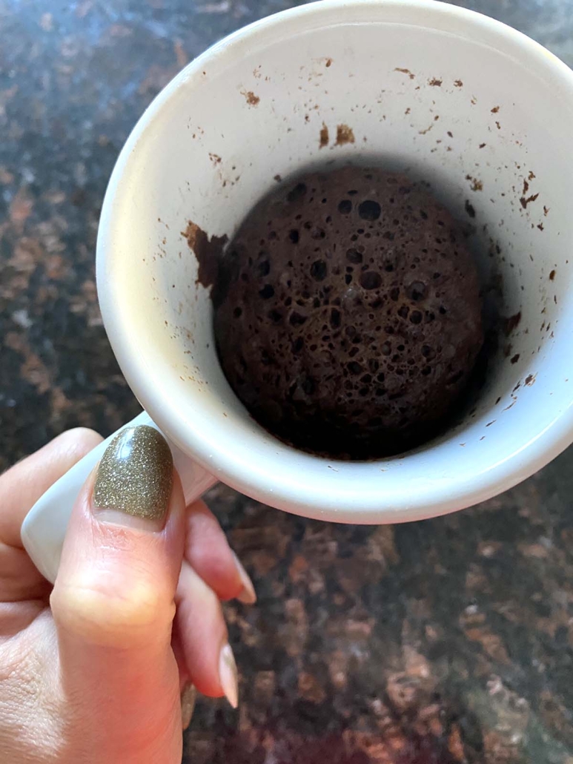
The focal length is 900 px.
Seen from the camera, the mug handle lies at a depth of eighteen centimetres.
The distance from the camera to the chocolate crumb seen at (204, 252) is nineteen centimetres.
